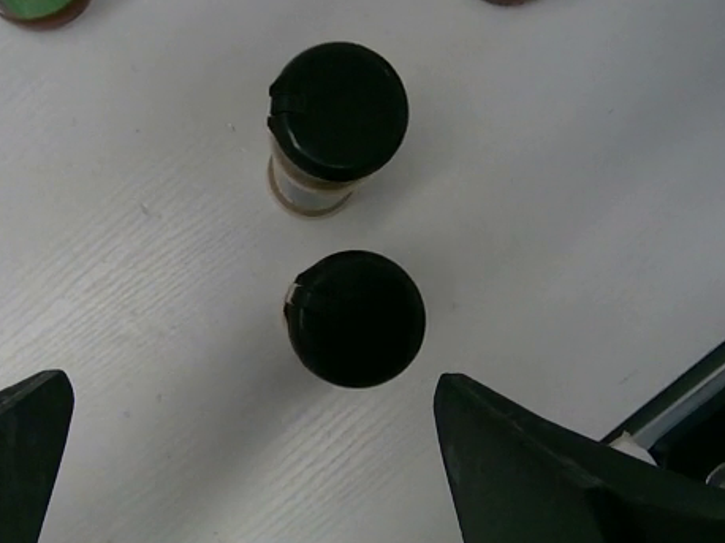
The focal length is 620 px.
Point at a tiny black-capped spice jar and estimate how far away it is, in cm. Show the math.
Position in the image: (339, 102)
Edge pixels: (269, 129), (406, 129)
Apparent size = 406 - 269 = 137 px
Physical size ≈ 4.0 cm
Depth = focal length · physical size / apparent size = 620 · 4.0 / 137 = 18.1 cm
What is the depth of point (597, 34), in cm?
28.2
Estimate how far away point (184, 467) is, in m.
0.28
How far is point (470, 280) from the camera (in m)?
0.28
